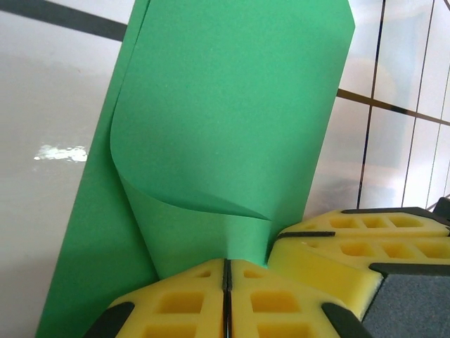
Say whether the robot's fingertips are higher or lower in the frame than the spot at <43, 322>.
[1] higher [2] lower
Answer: [1] higher
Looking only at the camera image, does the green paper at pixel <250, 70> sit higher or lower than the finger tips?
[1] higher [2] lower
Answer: [1] higher
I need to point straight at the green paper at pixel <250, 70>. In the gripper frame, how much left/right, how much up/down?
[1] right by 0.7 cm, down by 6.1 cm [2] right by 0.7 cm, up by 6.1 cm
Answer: [2] right by 0.7 cm, up by 6.1 cm
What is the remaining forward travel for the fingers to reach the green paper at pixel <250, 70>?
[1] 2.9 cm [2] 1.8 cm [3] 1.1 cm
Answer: [1] 2.9 cm
